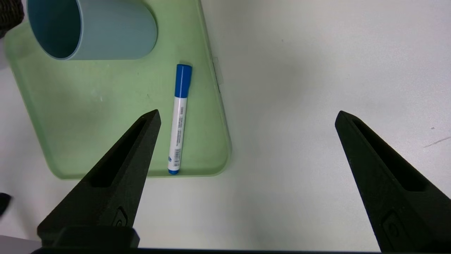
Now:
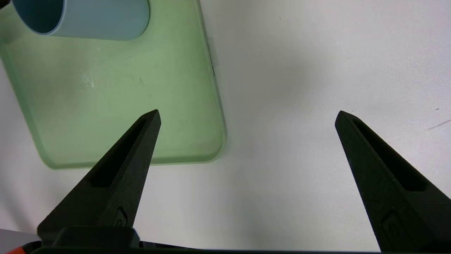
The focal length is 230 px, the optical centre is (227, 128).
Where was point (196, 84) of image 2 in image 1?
[202, 100]
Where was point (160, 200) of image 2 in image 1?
[168, 211]
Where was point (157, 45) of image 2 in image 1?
[165, 63]
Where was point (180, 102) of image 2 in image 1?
[186, 117]
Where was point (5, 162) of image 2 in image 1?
[16, 173]
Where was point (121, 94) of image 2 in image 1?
[129, 109]
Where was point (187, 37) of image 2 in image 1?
[193, 56]
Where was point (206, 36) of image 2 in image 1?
[212, 55]
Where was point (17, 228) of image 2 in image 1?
[26, 236]
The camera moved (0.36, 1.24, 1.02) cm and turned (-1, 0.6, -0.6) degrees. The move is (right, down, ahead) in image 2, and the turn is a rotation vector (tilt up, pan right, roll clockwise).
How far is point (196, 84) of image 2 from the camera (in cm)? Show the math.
Match in image 1: (202, 100)
Lens distortion: small
Without the rotation = (202, 100) rotated by (1, -0.6, 0.6) degrees = (200, 96)
Disparity in y = 96 - 84 = 12 px
Pixels from centre = 96 - 128 = -32 px
Depth = (focal length * move down - pixels from centre * move ahead) / disparity = (230 * 1.24 - (-32) * 1.02) / 12 = (285.2 - (-32.64)) / 12 = 317.84 / 12 = 26.5 cm
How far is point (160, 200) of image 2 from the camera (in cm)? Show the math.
Match in image 1: (168, 211)
Lens distortion: small
Without the rotation = (168, 211) rotated by (1, -0.6, 0.6) degrees = (165, 206)
Disparity in y = 206 - 200 = 6 px, too small to triangulate
Depth by eye ~ 34.3 cm
